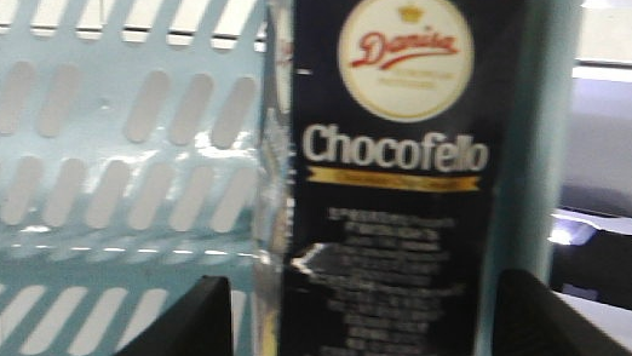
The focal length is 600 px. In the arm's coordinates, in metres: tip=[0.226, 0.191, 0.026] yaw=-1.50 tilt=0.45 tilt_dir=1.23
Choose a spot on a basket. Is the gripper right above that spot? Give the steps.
Basket: pixel (119, 29)
Where the gripper would land: (362, 317)
Gap right in the picture: about -0.137 m
Gap up in the picture: about 0.058 m
Picture right, in the arm's axes = (cos(yaw), sin(yaw)) = (cos(-1.50), sin(-1.50)) = (0.071, -0.997)
Picture up, in the arm's axes = (-sin(yaw), cos(yaw)) = (0.997, 0.071)
Move = gap right * picture right + gap up * picture up = -0.137 * (0.071, -0.997) + 0.058 * (0.997, 0.071) = (0.048, 0.141) m
Goal = tip + move = (0.226, 0.191) + (0.048, 0.141) = (0.274, 0.332) m
Distance to move = sqrt(0.048^2 + 0.141^2) = 0.149 m
Lined up (within 0.02 m)? 0.149 >= 0.02, so no
